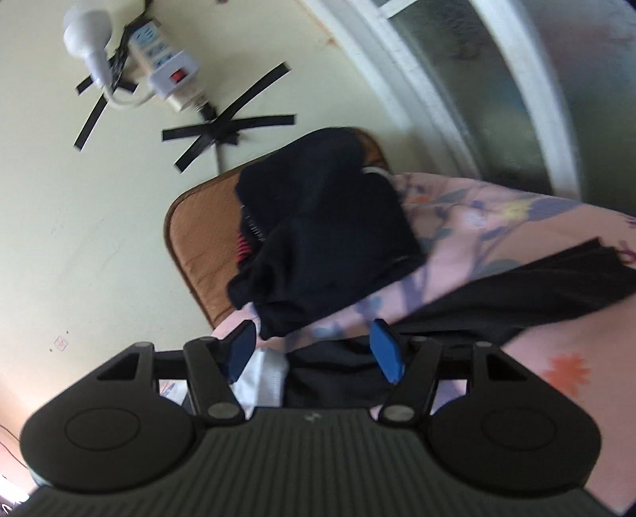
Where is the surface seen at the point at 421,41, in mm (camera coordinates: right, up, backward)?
(169, 344, -356)

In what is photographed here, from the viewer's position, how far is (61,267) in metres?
0.40

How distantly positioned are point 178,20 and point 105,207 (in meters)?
0.35

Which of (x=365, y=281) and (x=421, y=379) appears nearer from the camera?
(x=421, y=379)

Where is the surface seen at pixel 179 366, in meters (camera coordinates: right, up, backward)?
(-0.042, -0.033, -0.081)

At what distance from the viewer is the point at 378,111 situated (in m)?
0.49

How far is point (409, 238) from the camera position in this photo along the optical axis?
26.8 centimetres

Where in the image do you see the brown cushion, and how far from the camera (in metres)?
(199, 239), 0.455 metres

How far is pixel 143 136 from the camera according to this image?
393 mm

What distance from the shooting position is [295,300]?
0.946 feet

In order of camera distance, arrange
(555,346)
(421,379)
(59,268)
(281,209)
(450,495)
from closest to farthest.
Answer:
(450,495) → (421,379) → (555,346) → (281,209) → (59,268)

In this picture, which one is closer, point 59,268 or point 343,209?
point 343,209

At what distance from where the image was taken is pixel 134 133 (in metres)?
0.39

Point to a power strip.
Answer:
[167,64]

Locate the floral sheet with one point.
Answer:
(497, 223)

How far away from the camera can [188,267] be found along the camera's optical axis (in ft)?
1.52

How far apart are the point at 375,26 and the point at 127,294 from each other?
24.82 inches

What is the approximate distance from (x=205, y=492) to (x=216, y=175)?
0.47m

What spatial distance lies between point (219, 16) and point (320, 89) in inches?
9.19

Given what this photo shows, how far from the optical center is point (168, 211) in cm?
43.4
